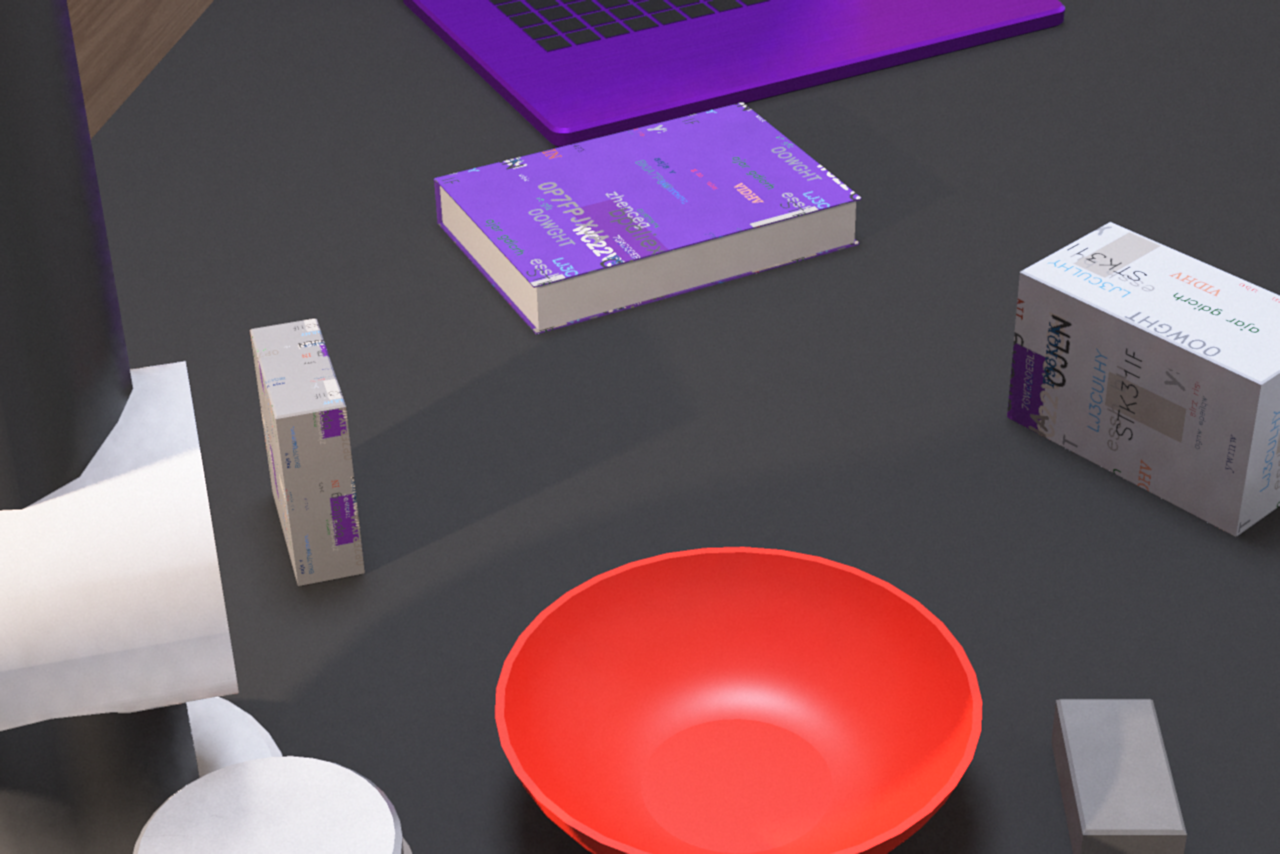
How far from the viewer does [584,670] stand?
0.82 metres

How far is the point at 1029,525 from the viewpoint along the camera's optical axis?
922mm

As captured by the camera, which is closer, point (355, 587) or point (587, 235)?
point (355, 587)

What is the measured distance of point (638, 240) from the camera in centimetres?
107.1

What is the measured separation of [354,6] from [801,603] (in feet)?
2.21

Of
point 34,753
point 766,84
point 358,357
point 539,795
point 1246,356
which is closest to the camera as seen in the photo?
point 34,753

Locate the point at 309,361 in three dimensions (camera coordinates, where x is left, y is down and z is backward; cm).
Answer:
(13.2, -2.6, -88.2)

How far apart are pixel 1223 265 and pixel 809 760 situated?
42.1cm

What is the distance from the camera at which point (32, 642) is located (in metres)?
0.64

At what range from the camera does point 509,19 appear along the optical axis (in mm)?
1323

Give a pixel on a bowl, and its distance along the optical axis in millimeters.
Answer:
[738, 708], 825 millimeters

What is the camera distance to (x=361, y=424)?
99.3cm

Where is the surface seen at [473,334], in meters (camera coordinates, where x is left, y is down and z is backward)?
(0.079, -0.044, -1.054)

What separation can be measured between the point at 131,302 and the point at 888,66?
1.524 feet

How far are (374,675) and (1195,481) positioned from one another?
34.6cm

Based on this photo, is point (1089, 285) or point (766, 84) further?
point (766, 84)

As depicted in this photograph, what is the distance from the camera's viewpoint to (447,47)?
132.1cm

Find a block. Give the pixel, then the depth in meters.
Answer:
(1116, 778), 0.765 meters

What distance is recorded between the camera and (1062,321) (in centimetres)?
93.7
